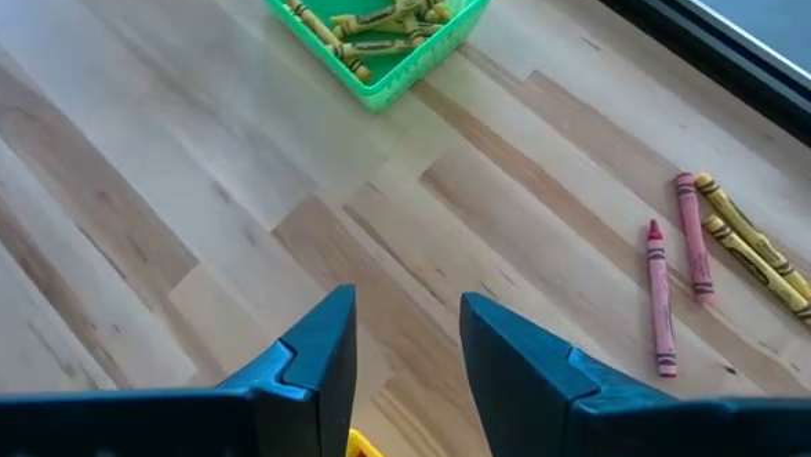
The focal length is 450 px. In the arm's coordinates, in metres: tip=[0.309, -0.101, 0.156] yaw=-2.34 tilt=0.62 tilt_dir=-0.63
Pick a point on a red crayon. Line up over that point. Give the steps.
Red crayon: at (665, 347)
Going straight down, the gripper lands at: (423, 331)
Error right in the picture ≈ 0.137 m
Error up in the picture ≈ -0.009 m
Picture right, in the arm's axes = (cos(yaw), sin(yaw)) = (cos(-2.34), sin(-2.34)) = (-0.696, -0.718)
Picture up, in the arm's axes = (-sin(yaw), cos(yaw)) = (0.718, -0.696)
Move = error right * picture right + error up * picture up = 0.137 * (-0.696, -0.718) + (-0.009) * (0.718, -0.696) = (-0.102, -0.092) m
Goal = tip + move = (0.309, -0.101) + (-0.102, -0.092) = (0.207, -0.193) m
Length of the move = sqrt((-0.102)^2 + (-0.092)^2) = 0.137 m
Lined up before moving (within 0.02 m)? 0.137 >= 0.02, so no
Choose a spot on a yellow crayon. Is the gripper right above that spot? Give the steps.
Yellow crayon: at (708, 188)
Going straight down, the gripper lands at: (423, 331)
Error right in the picture ≈ 0.176 m
Error up in the picture ≈ 0.084 m
Picture right, in the arm's axes = (cos(yaw), sin(yaw)) = (cos(-2.34), sin(-2.34)) = (-0.696, -0.718)
Picture up, in the arm's axes = (-sin(yaw), cos(yaw)) = (0.718, -0.696)
Move = error right * picture right + error up * picture up = 0.176 * (-0.696, -0.718) + 0.084 * (0.718, -0.696) = (-0.062, -0.185) m
Goal = tip + move = (0.309, -0.101) + (-0.062, -0.185) = (0.247, -0.286) m
Length of the move = sqrt((-0.062)^2 + (-0.185)^2) = 0.195 m
Lined up (within 0.02 m)? 0.195 >= 0.02, so no
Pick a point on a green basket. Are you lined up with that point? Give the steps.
Green basket: at (411, 65)
Going straight down, the gripper lands at: (423, 331)
Error right in the picture ≈ -0.002 m
Error up in the picture ≈ 0.154 m
Picture right, in the arm's axes = (cos(yaw), sin(yaw)) = (cos(-2.34), sin(-2.34)) = (-0.696, -0.718)
Picture up, in the arm's axes = (-sin(yaw), cos(yaw)) = (0.718, -0.696)
Move = error right * picture right + error up * picture up = -0.002 * (-0.696, -0.718) + 0.154 * (0.718, -0.696) = (0.112, -0.106) m
Goal = tip + move = (0.309, -0.101) + (0.112, -0.106) = (0.421, -0.207) m
Length of the move = sqrt(0.112^2 + (-0.106)^2) = 0.154 m
Lined up (within 0.02 m)? 0.154 >= 0.02, so no
